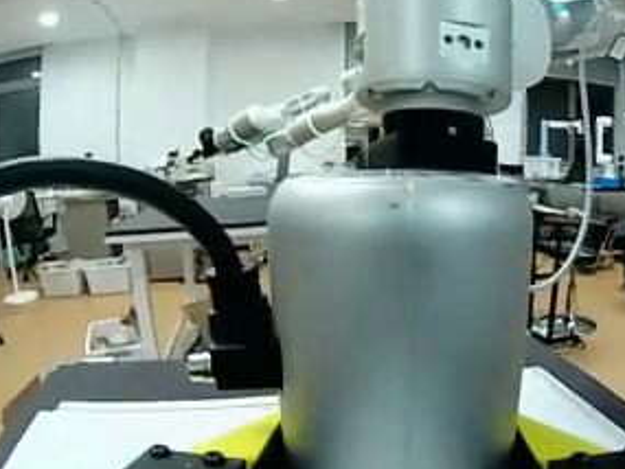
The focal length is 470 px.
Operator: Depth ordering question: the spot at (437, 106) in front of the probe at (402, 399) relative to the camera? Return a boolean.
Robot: False
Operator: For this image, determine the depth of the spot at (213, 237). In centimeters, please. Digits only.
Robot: 10.1
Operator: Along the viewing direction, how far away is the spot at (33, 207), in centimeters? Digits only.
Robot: 380.6
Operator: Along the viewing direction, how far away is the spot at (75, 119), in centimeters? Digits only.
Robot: 474.8
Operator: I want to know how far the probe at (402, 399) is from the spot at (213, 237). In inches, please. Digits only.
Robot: 2.1
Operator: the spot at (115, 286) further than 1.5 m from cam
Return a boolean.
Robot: True
